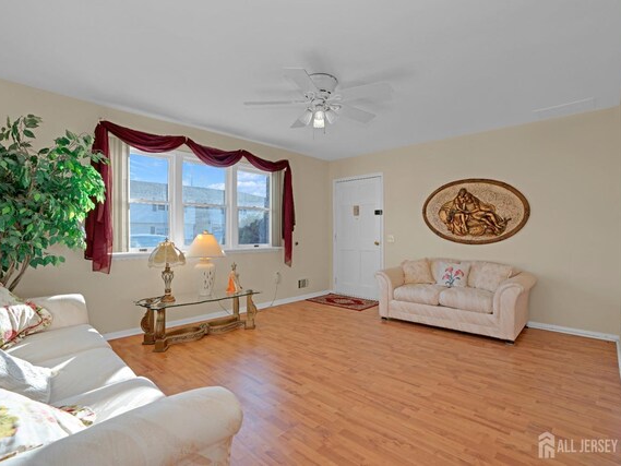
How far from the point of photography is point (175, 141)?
3898mm

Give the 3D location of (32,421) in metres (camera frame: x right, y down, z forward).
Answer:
(-0.80, 0.54, 0.92)

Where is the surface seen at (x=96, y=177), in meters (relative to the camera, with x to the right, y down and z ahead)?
(-1.87, -0.49, 2.79)

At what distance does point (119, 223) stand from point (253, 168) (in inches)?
83.5

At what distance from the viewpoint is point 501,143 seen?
14.1 feet

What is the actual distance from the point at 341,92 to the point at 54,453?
2.62 m

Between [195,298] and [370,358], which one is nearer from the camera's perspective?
[370,358]

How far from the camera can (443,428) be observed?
2003 mm

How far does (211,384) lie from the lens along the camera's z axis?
2538 mm

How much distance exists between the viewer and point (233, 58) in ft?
8.43

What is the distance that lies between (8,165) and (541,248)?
5389 millimetres

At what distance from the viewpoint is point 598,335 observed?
366 centimetres

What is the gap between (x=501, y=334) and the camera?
3.50 m

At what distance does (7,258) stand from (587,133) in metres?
5.83

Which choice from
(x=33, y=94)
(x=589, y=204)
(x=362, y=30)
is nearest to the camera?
(x=362, y=30)

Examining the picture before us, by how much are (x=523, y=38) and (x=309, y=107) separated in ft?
5.72

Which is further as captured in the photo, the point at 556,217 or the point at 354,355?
the point at 556,217

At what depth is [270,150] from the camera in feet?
17.0

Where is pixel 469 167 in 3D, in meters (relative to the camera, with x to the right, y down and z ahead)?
(2.22, -0.92, 4.58)

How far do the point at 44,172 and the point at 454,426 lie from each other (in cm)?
338

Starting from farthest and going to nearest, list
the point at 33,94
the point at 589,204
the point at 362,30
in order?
the point at 589,204 > the point at 33,94 > the point at 362,30

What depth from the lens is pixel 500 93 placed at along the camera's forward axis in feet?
10.6

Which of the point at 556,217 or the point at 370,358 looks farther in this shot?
the point at 556,217
